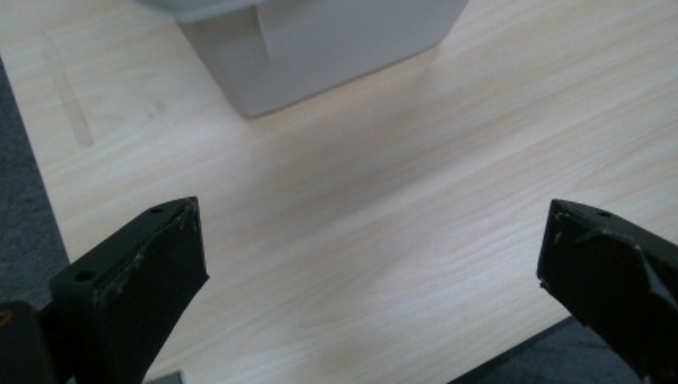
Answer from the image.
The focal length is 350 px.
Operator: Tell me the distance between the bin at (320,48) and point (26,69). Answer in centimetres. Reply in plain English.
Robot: The distance separating the bin at (320,48) and point (26,69) is roughly 20.8cm.
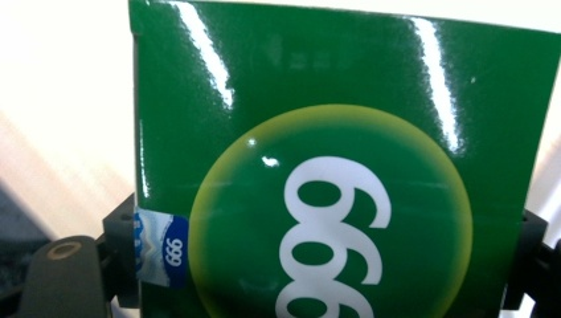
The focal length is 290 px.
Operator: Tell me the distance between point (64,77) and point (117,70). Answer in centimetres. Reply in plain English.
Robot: The distance separating point (64,77) and point (117,70) is roughly 3.2cm.
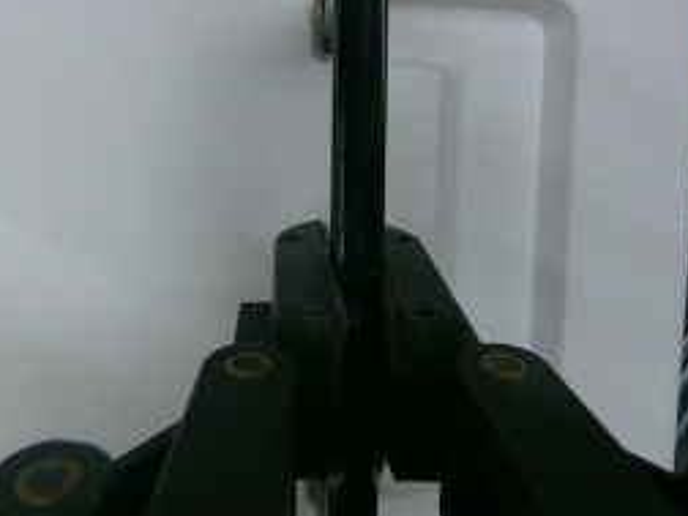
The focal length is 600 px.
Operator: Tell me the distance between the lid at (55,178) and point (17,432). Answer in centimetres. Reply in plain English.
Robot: The distance separating the lid at (55,178) and point (17,432) is roughly 7.7cm.
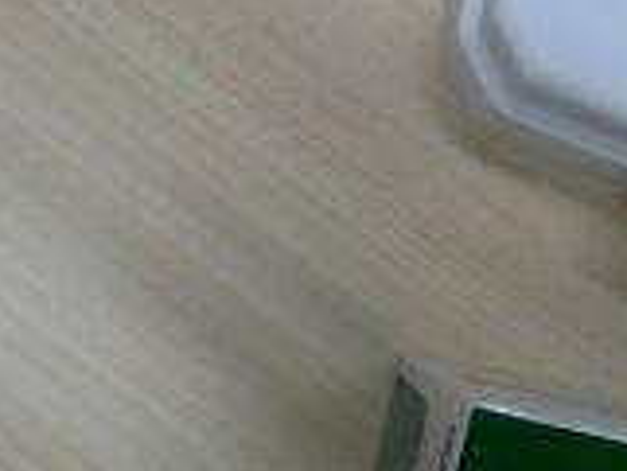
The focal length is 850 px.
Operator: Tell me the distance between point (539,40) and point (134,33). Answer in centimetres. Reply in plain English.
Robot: The distance separating point (539,40) and point (134,33) is roughly 9.2cm.
